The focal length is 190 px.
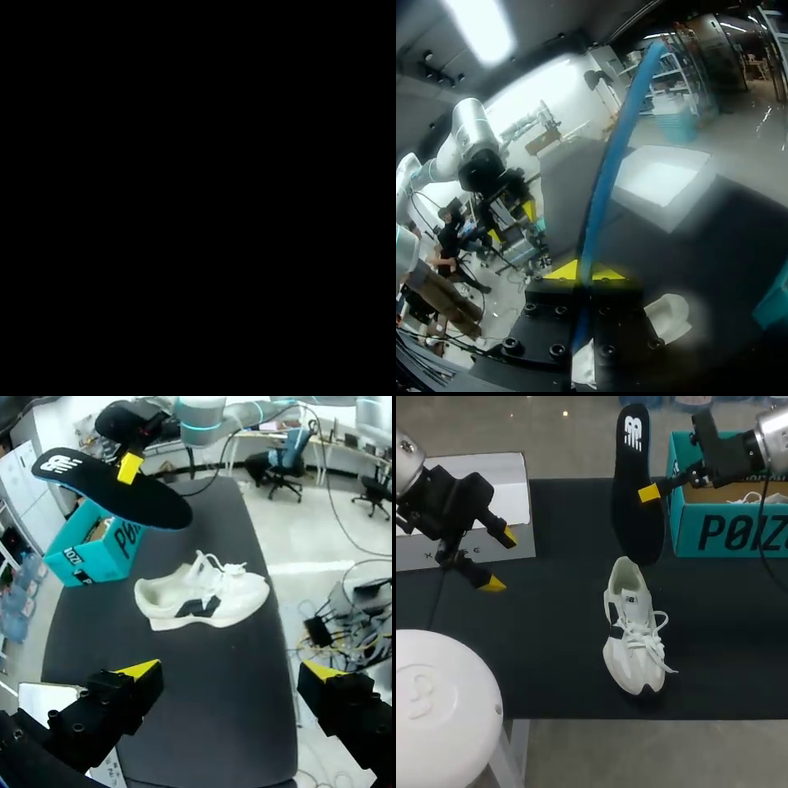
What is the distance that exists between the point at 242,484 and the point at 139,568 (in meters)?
2.318

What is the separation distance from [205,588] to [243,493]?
2276 millimetres

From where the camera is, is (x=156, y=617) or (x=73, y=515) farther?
(x=73, y=515)

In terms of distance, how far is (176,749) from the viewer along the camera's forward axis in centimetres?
28.5

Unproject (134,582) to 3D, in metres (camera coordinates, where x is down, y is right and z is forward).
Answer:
(-0.028, -0.179, 0.543)

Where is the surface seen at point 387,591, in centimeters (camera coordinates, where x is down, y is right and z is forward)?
(-0.2, 115.0, 73.6)

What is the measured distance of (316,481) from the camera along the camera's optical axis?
2.278 m

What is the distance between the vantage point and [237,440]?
1.985 meters

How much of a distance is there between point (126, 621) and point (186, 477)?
2994 millimetres

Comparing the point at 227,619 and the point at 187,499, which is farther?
the point at 187,499

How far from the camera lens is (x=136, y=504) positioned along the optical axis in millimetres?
217

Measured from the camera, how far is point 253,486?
2.256 metres

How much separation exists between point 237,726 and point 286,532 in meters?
1.779

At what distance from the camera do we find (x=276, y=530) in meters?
1.679

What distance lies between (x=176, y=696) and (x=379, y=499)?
321.8cm

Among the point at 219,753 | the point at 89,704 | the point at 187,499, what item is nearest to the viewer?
the point at 89,704

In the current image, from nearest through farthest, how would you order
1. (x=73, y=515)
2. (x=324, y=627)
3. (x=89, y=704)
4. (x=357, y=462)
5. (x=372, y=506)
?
(x=89, y=704)
(x=73, y=515)
(x=324, y=627)
(x=372, y=506)
(x=357, y=462)

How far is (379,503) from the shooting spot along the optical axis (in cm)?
157.2

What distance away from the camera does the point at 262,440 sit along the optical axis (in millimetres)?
2251

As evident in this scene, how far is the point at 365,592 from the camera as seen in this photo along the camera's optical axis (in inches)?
30.74

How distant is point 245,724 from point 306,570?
1.381 m

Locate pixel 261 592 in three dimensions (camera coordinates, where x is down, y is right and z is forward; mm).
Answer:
(0, 138, 390)
